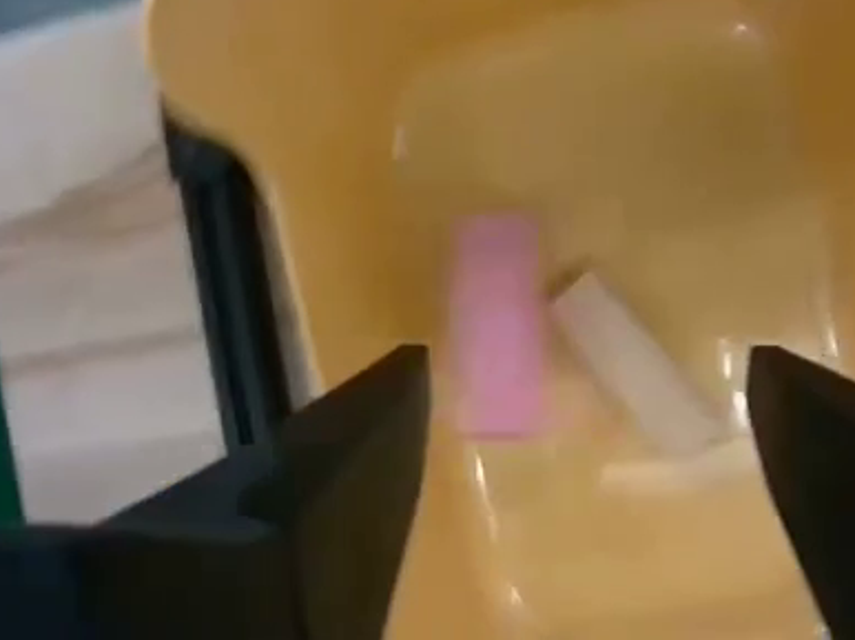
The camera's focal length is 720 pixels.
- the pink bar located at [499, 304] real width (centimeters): 4
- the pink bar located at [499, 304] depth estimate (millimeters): 265
